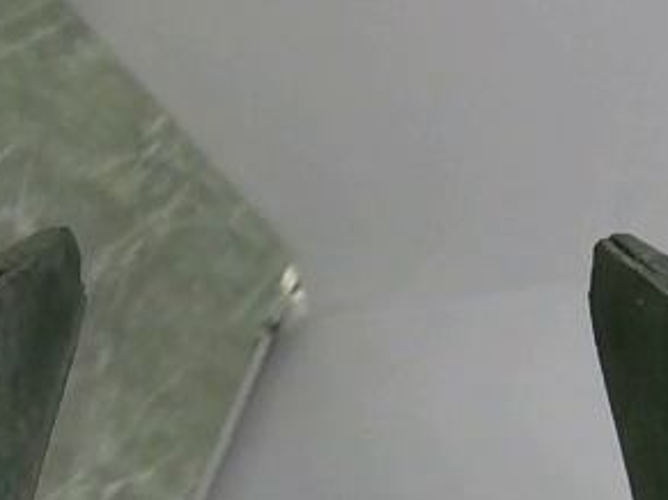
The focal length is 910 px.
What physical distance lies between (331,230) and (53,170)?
0.214 m

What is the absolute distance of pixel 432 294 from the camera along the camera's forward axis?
70.1 cm

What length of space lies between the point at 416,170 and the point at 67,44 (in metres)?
0.249

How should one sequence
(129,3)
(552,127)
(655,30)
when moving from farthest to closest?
(129,3) > (552,127) > (655,30)

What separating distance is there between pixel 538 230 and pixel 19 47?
0.360 m

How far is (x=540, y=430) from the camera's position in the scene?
567mm

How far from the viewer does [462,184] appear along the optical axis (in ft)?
1.985

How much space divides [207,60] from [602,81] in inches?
10.32

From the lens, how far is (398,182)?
0.626 metres

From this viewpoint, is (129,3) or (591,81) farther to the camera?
(129,3)

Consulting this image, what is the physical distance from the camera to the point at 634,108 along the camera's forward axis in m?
0.508

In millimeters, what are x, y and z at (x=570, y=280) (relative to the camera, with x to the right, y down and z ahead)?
(165, 21, 629)

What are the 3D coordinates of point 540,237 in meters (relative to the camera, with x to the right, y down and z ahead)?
(0.141, -0.009, 0.613)

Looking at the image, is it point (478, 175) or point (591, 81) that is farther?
point (478, 175)

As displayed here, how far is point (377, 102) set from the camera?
577 millimetres

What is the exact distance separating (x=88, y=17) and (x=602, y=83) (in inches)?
13.62

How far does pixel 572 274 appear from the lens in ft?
2.060

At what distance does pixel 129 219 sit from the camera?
24.55 inches

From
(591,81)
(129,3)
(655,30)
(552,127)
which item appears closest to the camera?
(655,30)

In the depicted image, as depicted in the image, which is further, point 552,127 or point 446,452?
point 446,452

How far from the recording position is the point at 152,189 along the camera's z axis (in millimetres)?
642

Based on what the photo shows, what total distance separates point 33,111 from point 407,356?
31.1 centimetres

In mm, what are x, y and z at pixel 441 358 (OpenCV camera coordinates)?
(77, 75, 651)
